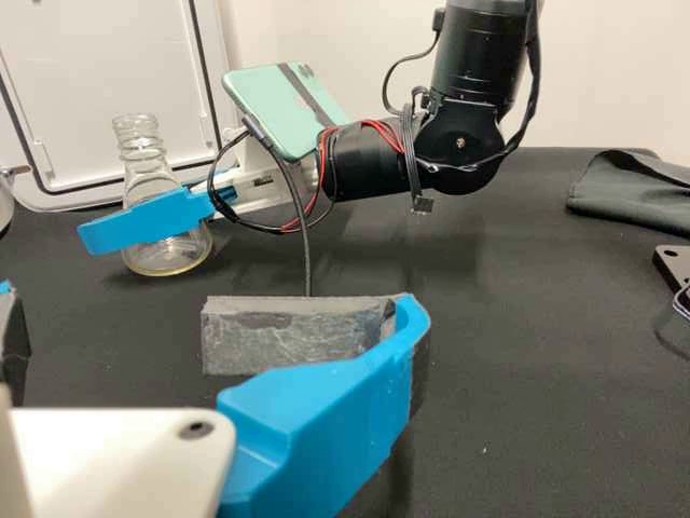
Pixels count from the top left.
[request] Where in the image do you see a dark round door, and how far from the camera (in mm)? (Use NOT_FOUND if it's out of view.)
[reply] NOT_FOUND
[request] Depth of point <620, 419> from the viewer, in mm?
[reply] That's 273 mm.
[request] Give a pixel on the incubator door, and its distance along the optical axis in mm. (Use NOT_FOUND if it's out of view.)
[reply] <109, 87>, 536 mm
